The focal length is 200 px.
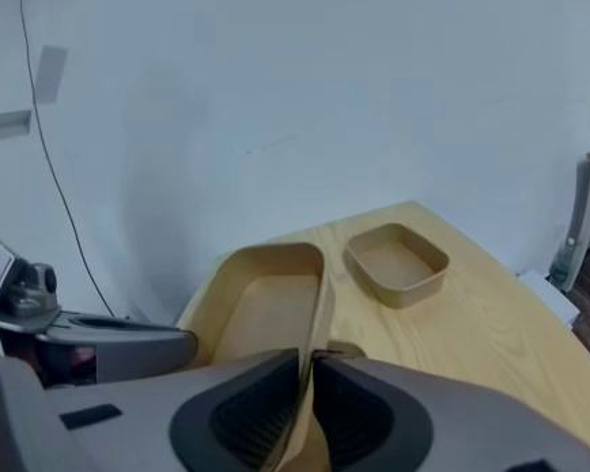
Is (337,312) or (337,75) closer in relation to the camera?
(337,312)

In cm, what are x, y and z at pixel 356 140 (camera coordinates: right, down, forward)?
(14.7, -23.2, 46.0)

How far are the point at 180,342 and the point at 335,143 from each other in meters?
0.486

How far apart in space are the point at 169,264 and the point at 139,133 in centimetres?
41.5

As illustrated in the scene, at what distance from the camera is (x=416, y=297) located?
0.234 metres

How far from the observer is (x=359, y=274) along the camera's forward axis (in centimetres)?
33.6

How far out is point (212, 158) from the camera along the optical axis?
0.495m

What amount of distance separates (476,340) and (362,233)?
0.244 metres

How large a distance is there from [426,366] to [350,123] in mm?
491

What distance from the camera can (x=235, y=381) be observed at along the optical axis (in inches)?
2.60

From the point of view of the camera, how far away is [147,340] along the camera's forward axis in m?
0.104

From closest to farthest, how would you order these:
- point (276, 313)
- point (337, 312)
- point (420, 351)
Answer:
point (276, 313) → point (420, 351) → point (337, 312)

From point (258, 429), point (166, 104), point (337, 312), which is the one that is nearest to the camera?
point (258, 429)

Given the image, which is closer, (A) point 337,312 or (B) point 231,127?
(A) point 337,312

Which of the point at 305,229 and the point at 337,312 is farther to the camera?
the point at 305,229

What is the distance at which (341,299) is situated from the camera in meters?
0.301

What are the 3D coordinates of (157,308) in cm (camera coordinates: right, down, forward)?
(-57.0, 28.8, 72.7)

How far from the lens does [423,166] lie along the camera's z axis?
0.470 meters

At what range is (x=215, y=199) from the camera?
541 millimetres

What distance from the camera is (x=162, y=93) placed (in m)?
0.420

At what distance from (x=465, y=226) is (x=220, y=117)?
0.761m

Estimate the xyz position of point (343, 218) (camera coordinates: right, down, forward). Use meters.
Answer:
(0.130, -0.049, 0.543)

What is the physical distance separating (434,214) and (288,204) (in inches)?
14.25
